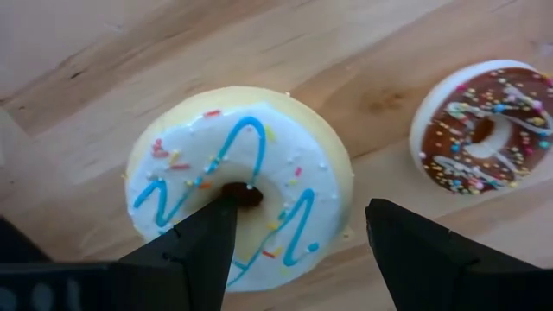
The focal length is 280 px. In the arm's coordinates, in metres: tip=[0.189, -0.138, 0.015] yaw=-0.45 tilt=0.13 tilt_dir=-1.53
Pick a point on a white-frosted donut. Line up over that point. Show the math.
White-frosted donut: at (238, 194)
Spot straight below the gripper: (304, 207)
Gap right in the picture ≈ -0.025 m
Gap up in the picture ≈ 0.009 m
Picture right, in the arm's axes = (cos(yaw), sin(yaw)) = (cos(-0.45), sin(-0.45)) = (0.900, -0.435)
Picture up, in the arm's axes = (-sin(yaw), cos(yaw)) = (0.435, 0.900)
Move = gap right × picture right + gap up × picture up = -0.025 × (0.900, -0.435) + 0.009 × (0.435, 0.900) = (-0.019, 0.019) m
Goal = tip + move = (0.189, -0.138) + (-0.019, 0.019) = (0.170, -0.119) m
Length of the move = √((-0.019)² + 0.019²) = 0.027 m
Lined up before the move (within 0.02 m)? 0.027 ≥ 0.02, so no
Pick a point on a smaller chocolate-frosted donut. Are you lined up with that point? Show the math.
Smaller chocolate-frosted donut: at (484, 130)
Spot straight below the gripper: (304, 207)
Gap right in the picture ≈ 0.066 m
Gap up in the picture ≈ 0.030 m
Picture right, in the arm's axes = (cos(yaw), sin(yaw)) = (cos(-0.45), sin(-0.45)) = (0.900, -0.435)
Picture up, in the arm's axes = (-sin(yaw), cos(yaw)) = (0.435, 0.900)
Move = gap right × picture right + gap up × picture up = 0.066 × (0.900, -0.435) + 0.030 × (0.435, 0.900) = (0.072, -0.002) m
Goal = tip + move = (0.189, -0.138) + (0.072, -0.002) = (0.261, -0.140) m
Length of the move = √(0.072² + (-0.002)²) = 0.072 m
Lined up (within 0.02 m)? 0.072 ≥ 0.02, so no
